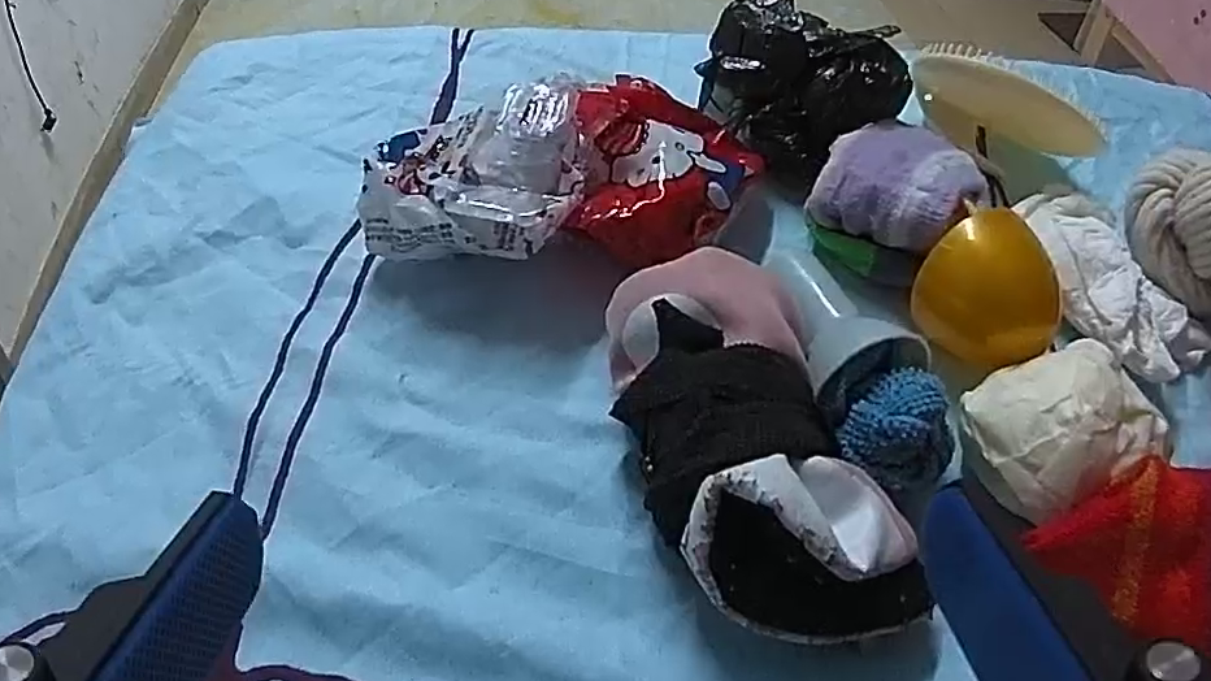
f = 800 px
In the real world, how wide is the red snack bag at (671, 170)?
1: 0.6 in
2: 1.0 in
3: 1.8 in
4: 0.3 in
3: 1.8 in
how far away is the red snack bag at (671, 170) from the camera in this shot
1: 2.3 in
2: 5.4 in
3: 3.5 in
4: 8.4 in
4: 8.4 in
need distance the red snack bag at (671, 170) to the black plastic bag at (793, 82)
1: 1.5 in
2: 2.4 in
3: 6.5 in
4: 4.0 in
2: 2.4 in
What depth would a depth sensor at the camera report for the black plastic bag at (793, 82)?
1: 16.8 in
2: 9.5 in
2: 9.5 in
